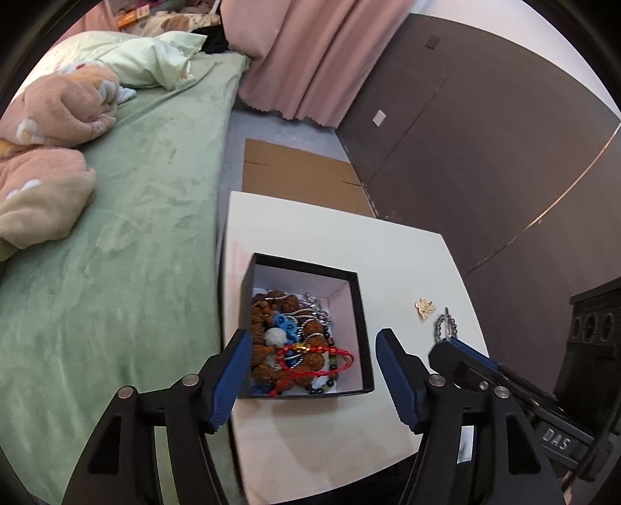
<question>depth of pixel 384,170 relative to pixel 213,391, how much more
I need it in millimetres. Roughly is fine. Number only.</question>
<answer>1097</answer>
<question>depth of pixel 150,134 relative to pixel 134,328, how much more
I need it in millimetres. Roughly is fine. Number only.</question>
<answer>133</answer>
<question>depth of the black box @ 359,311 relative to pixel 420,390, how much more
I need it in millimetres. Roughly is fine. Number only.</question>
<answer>150</answer>
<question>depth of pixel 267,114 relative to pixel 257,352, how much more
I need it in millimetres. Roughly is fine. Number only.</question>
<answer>1241</answer>
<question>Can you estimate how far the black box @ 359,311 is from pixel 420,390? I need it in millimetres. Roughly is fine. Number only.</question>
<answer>151</answer>
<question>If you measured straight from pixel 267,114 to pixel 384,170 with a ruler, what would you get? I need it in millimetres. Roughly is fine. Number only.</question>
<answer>942</answer>
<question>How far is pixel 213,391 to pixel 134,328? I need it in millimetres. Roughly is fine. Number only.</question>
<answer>164</answer>
